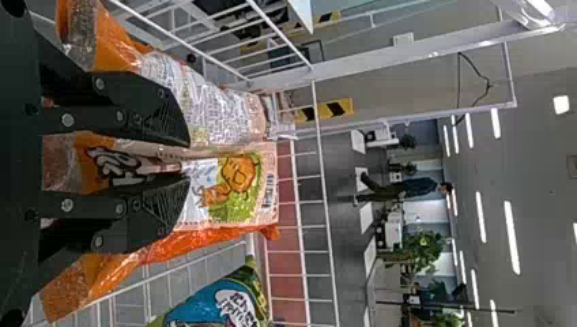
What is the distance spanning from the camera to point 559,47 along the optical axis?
4.962ft

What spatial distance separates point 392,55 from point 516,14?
0.326ft

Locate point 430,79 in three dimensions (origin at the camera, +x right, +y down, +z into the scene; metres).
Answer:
(0.857, -0.498, 1.769)

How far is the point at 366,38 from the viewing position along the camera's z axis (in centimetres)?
190.4

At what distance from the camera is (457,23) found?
1697 mm

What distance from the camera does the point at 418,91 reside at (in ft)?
5.92

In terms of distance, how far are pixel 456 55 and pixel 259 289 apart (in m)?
1.87

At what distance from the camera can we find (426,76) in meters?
1.78

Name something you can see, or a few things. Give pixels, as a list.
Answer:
- orange snack bag (234, 187)

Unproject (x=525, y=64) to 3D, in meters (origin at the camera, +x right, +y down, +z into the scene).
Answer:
(1.276, -0.525, 1.569)

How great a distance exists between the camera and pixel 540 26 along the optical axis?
24.7 cm

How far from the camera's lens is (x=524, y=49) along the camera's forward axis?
5.150ft

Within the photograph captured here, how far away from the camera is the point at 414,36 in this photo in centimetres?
179.2

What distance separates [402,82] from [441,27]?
14.68 inches

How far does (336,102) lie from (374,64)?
1.70 metres
